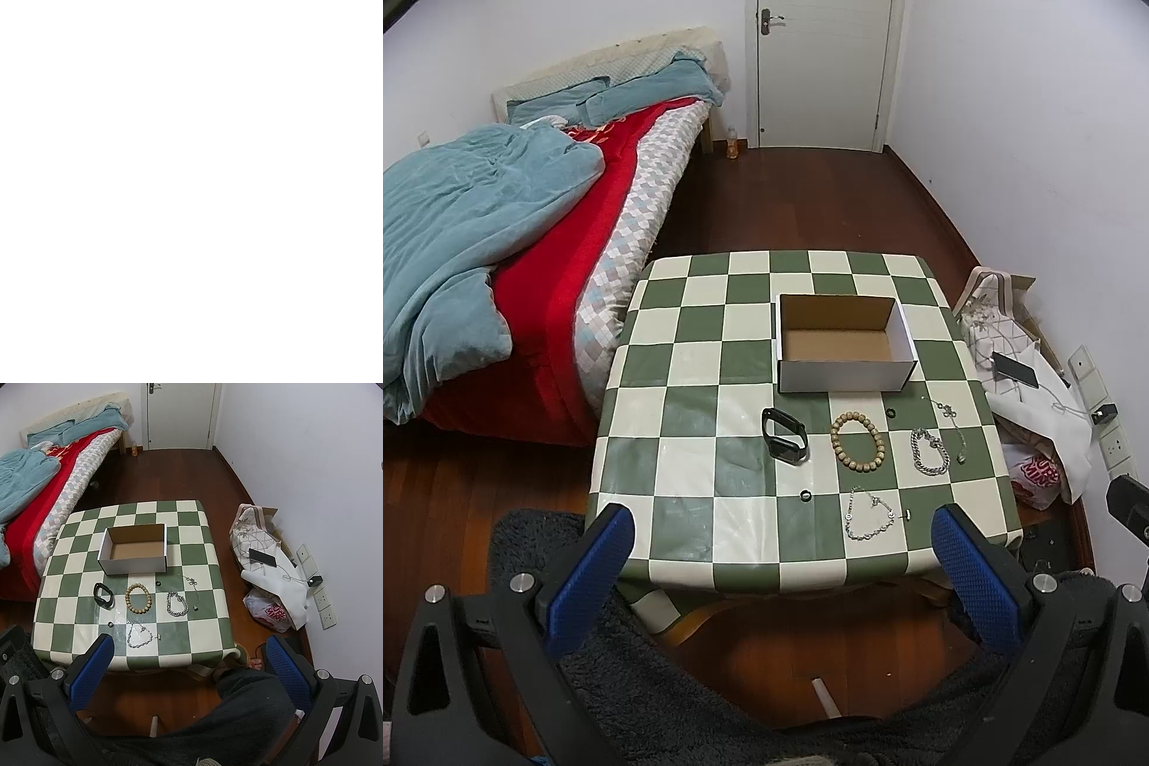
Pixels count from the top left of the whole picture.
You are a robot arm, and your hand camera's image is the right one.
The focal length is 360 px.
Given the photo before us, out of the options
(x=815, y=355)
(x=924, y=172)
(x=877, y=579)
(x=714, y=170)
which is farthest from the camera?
(x=714, y=170)

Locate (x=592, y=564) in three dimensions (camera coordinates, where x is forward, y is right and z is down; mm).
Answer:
(78, -46, 47)

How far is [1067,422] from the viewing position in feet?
2.104

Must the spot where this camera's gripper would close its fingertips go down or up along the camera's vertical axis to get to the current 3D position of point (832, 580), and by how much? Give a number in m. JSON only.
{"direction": "down", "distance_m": 0.181}

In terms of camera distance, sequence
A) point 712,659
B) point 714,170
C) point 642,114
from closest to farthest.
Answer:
point 712,659
point 642,114
point 714,170

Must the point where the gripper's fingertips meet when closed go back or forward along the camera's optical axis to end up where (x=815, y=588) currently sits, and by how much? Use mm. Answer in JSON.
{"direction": "forward", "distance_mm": 232}

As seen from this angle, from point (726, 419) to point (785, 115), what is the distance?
2267mm

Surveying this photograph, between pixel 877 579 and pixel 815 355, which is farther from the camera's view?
pixel 815 355

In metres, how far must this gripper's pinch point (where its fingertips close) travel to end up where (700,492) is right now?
0.309

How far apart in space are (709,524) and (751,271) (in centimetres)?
43.8

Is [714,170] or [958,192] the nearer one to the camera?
[958,192]

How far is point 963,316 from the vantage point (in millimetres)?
879

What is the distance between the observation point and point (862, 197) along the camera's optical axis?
165.6 cm

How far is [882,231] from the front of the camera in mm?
1471

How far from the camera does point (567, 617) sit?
61mm

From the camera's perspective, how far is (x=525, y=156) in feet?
2.291

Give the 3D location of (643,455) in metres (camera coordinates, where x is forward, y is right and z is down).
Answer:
(0.439, -0.157, 0.093)

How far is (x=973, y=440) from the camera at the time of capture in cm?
44.1

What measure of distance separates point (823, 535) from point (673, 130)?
144.7 cm

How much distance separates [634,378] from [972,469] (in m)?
0.493

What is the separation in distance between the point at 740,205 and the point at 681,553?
1607mm

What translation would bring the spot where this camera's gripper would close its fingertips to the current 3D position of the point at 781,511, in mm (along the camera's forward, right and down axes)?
(271, 12, 107)

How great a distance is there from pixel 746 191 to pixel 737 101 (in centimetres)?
80.5

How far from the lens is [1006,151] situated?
0.891 m

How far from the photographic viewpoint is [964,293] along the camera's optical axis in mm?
906

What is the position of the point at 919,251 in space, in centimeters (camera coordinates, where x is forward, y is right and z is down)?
(139.4, 65.6, -57.7)
